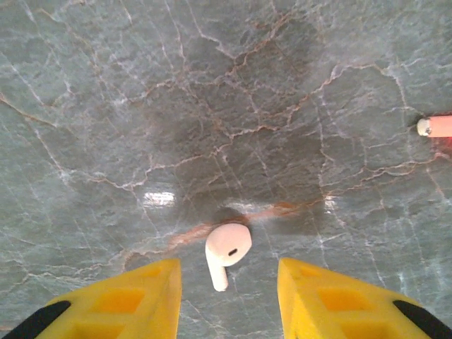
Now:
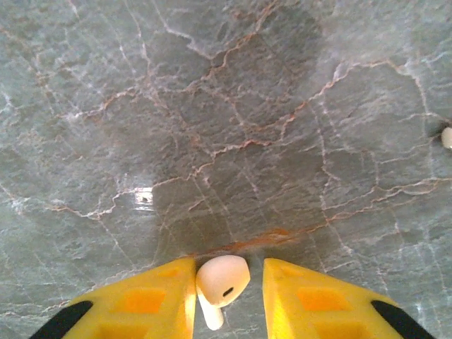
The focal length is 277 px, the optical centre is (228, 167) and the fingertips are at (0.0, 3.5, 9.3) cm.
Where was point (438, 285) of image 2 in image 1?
[417, 257]
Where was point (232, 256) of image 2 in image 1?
[240, 224]
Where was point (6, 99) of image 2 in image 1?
[66, 87]
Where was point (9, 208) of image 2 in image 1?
[57, 179]
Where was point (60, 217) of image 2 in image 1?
[99, 188]
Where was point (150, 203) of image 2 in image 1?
[176, 177]
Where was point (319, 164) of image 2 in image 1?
[318, 147]
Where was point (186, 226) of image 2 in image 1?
[206, 198]
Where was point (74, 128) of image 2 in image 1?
[119, 112]
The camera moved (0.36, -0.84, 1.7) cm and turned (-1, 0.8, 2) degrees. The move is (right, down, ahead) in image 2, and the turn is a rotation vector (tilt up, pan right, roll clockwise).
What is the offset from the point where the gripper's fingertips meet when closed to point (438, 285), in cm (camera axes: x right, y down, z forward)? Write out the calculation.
In image 1: (417, 257)
Lens distortion: small
Without the rotation = (417, 257) rotated by (1, -0.8, -2) degrees = (413, 244)
Shift in y = 244 - 285 = -41 px
Pixels from centre = 244 - 167 = 77 px
Depth = (focal length * move down - pixels from centre * move ahead) / shift = (277 * (-0.84) - 77 * 1.7) / (-41) = (-232.68 - 130.9) / (-41) = -363.58 / (-41) = 8.9 cm
Right of the camera = (x - centre x) * depth / focal length = (438 - 228) * 8.9 / 277 = 6.7 cm
Down from the camera = (y - centre y) * depth / focal length = (285 - 167) * 8.9 / 277 = 3.8 cm
Offset = (right, down, depth) - fingertips = (6.7, 3.8, 8.9) - (0.0, 3.5, 9.3) = (6.7, 0.3, -0.4) cm
Between the fingers? no
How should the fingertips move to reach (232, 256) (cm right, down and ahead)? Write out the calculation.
In image 1: (240, 224)
Lens distortion: small
Without the rotation = (240, 224) rotated by (1, -0.8, -2) degrees = (238, 219)
Shift in y = 219 - 256 = -37 px
Pixels from centre = 219 - 167 = 52 px
Depth = (focal length * move down - pixels from centre * move ahead) / shift = (277 * (-0.84) - 52 * 1.7) / (-37) = (-232.68 - 88.4) / (-37) = -321.08 / (-37) = 8.7 cm
Right of the camera = (x - centre x) * depth / focal length = (232 - 228) * 8.7 / 277 = 0.1 cm
Down from the camera = (y - centre y) * depth / focal length = (256 - 167) * 8.7 / 277 = 2.8 cm
Offset = (right, down, depth) - fingertips = (0.1, 2.8, 8.7) - (0.0, 3.5, 9.3) = (0.1, -0.7, -0.6) cm
Between the fingers? yes
